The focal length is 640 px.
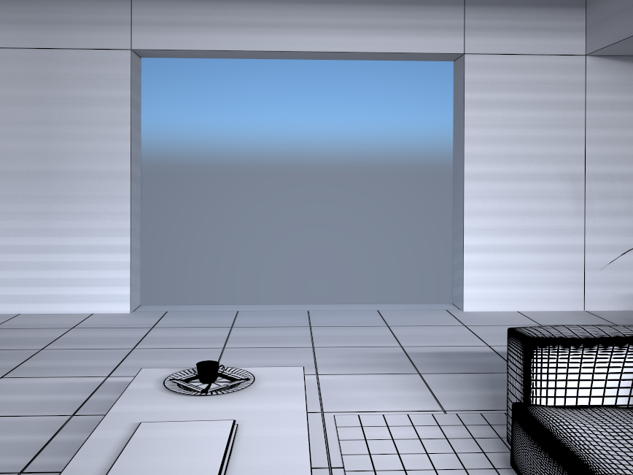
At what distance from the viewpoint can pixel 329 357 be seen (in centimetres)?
419

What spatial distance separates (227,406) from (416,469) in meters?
0.88

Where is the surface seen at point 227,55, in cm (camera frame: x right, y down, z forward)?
(-79, -160, 555)

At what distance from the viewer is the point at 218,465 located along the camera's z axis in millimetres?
1711

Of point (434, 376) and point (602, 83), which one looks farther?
point (602, 83)

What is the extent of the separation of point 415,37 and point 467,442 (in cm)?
361

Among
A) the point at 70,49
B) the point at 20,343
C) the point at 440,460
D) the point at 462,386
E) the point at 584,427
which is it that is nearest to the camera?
the point at 584,427

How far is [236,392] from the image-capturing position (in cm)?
234

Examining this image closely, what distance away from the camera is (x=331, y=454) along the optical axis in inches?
109

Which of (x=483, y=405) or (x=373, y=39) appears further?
(x=373, y=39)

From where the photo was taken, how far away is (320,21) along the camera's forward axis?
5338 mm

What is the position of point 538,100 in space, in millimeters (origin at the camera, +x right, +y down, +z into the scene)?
(1923, -1186, 5478)

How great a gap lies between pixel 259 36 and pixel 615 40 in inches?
113

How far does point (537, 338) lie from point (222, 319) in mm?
3250

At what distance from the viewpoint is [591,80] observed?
548 cm

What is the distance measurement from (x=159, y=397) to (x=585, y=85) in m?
4.69

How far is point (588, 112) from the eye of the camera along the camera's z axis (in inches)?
217

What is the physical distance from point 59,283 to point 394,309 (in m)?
2.87

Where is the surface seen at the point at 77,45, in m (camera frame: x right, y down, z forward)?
(-2.00, -1.61, 5.27)

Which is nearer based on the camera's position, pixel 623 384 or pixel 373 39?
pixel 623 384

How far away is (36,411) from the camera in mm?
3239

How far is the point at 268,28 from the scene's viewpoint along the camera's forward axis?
5.32 metres

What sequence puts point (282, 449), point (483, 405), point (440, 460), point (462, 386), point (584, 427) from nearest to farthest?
point (282, 449) → point (584, 427) → point (440, 460) → point (483, 405) → point (462, 386)
